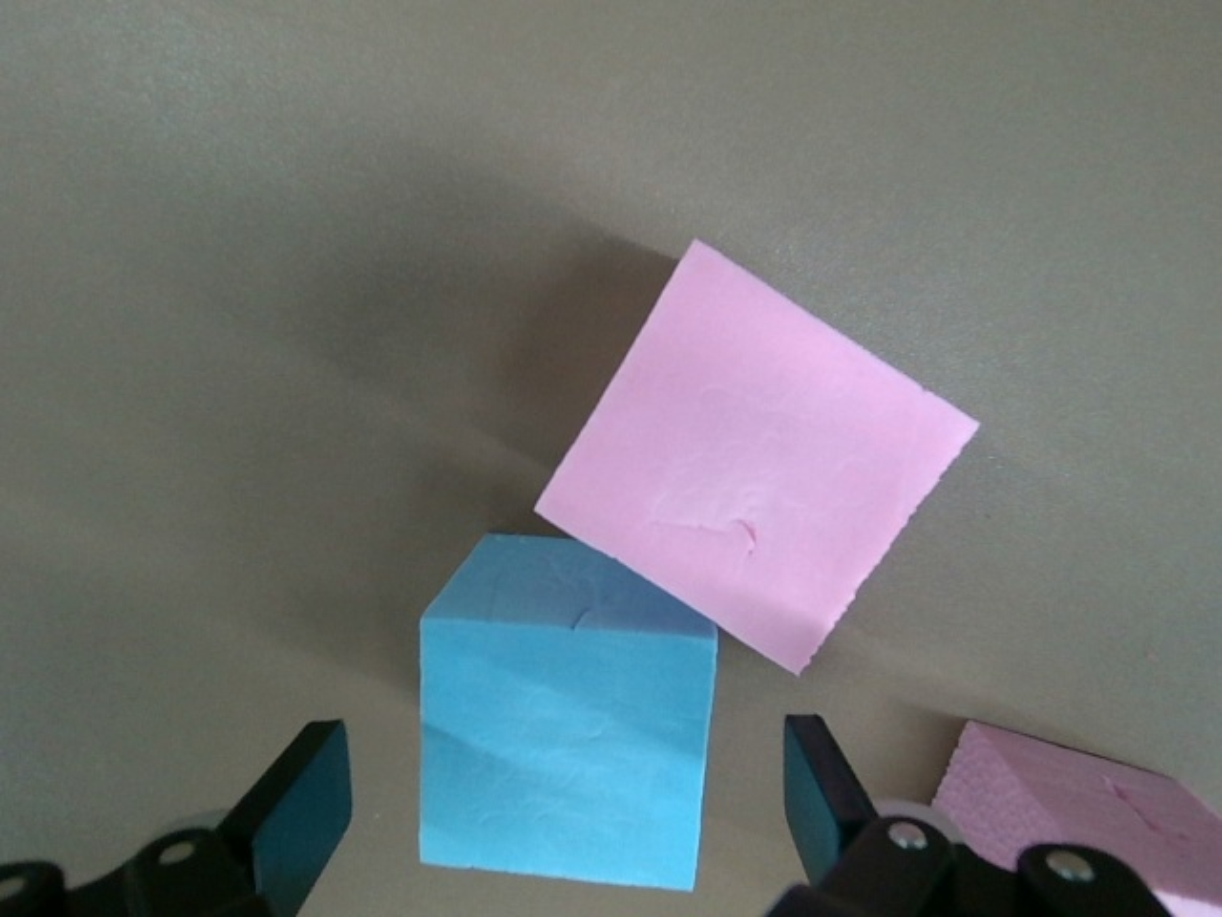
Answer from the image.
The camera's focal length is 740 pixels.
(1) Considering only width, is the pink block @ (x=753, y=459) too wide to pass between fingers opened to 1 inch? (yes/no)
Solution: Yes
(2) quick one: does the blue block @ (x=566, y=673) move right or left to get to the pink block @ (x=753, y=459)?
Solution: Right
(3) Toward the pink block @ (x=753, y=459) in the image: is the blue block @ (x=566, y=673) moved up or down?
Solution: Up
